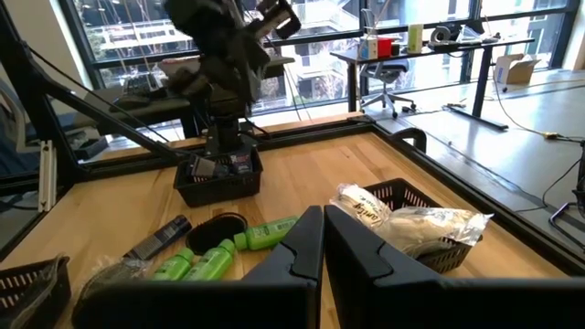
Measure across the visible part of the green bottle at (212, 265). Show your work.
True size ≈ 3.6 cm
Endpoints: (202, 256), (223, 274)
Size in the image = √((223 − 202)² + (274 − 256)²) = 28 px
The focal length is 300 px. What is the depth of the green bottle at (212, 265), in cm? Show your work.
Depth = focal length × true size / size in the image = 300 × 3.6 / 28 = 38.6 cm
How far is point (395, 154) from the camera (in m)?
0.650
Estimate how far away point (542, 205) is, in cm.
171.2
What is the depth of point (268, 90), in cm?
358.8
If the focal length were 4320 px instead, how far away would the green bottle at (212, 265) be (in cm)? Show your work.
Depth = focal length × true size / size in the image = 4320 × 3.6 / 28 = 555.4 cm
